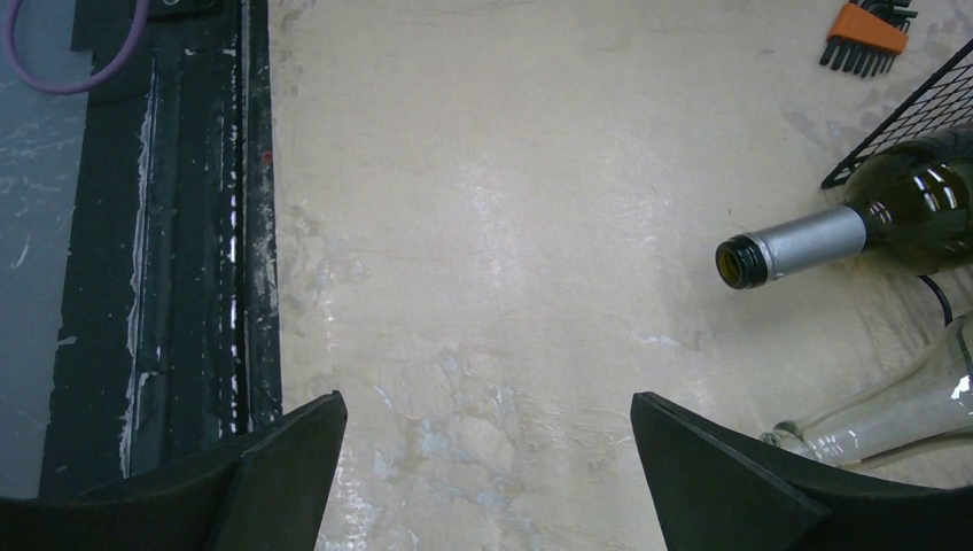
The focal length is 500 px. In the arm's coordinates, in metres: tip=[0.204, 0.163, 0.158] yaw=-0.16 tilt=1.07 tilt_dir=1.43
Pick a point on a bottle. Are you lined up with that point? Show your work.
Bottle: at (900, 220)
Going straight down, the gripper lands at: (499, 428)
Gap right in the image ≈ 0.208 m
Gap up in the image ≈ 0.095 m
Image right, in the arm's axes = (cos(yaw), sin(yaw)) = (cos(-0.16), sin(-0.16)) = (0.987, -0.159)
Image up, in the arm's axes = (-sin(yaw), cos(yaw)) = (0.159, 0.987)
Move = gap right × image right + gap up × image up = 0.208 × (0.987, -0.159) + 0.095 × (0.159, 0.987) = (0.220, 0.061) m
New position = tip + move = (0.204, 0.163) + (0.220, 0.061) = (0.424, 0.224) m
Distance to move = √(0.220² + 0.061²) = 0.228 m
Lined up (within 0.02 m)? 0.228 ≥ 0.02, so no
